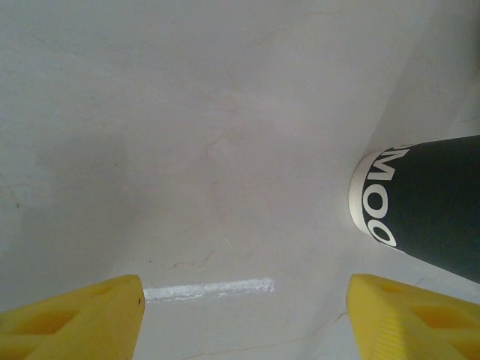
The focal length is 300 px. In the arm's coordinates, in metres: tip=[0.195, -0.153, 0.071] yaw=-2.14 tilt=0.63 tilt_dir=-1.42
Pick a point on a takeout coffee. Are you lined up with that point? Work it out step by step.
Takeout coffee: at (420, 217)
Going straight down, the gripper lands at: (189, 247)
Error right in the picture: about 0.097 m
Error up in the picture: about 0.013 m
Picture right, in the arm's axes = (cos(yaw), sin(yaw)) = (cos(-2.14), sin(-2.14)) = (-0.539, -0.842)
Picture up, in the arm's axes = (-sin(yaw), cos(yaw)) = (0.842, -0.539)
Move = error right * picture right + error up * picture up = 0.097 * (-0.539, -0.842) + 0.013 * (0.842, -0.539) = (-0.041, -0.089) m
New position = tip + move = (0.195, -0.153) + (-0.041, -0.089) = (0.154, -0.242) m
Length of the move = sqrt((-0.041)^2 + (-0.089)^2) = 0.098 m
Lined up (within 0.02 m)? 0.098 >= 0.02, so no
